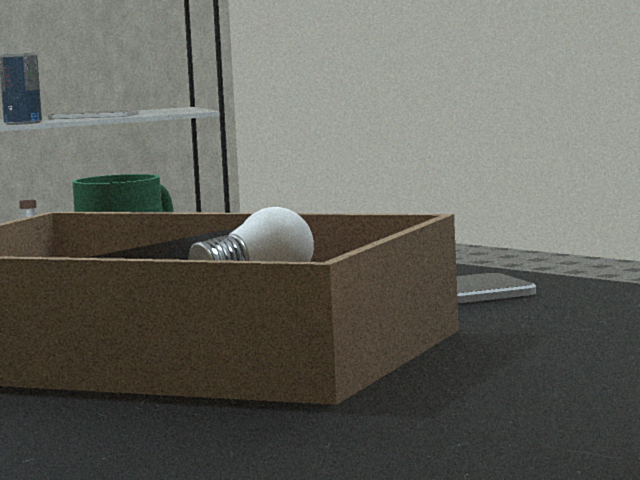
* **depth at the bulb at (261, 240):** 973 mm
* **depth at pixel (407, 330):** 978 mm
* **depth at pixel (565, 335):** 1032 mm
